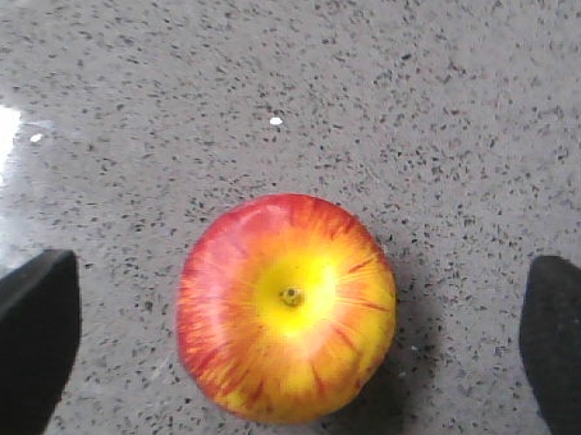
Can I get the width of the apple? 2.7 inches
I'd like the distance from the camera to the apple. 7.7 inches
